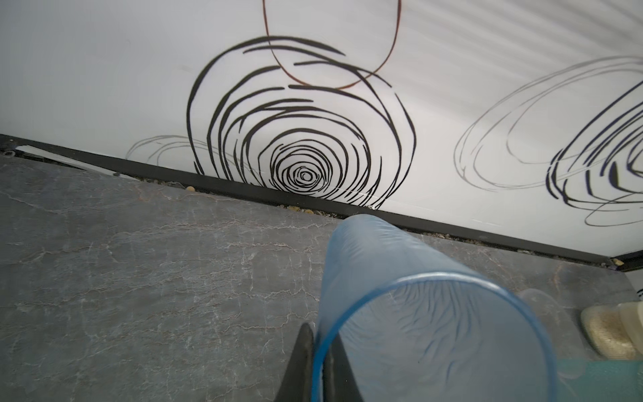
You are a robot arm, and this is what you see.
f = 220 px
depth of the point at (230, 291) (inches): 10.4
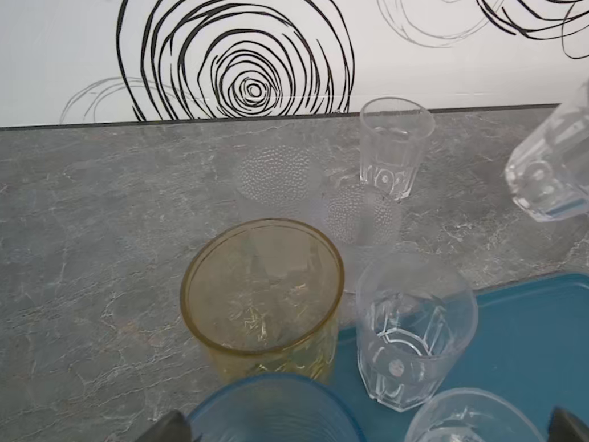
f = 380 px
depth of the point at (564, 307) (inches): 13.2
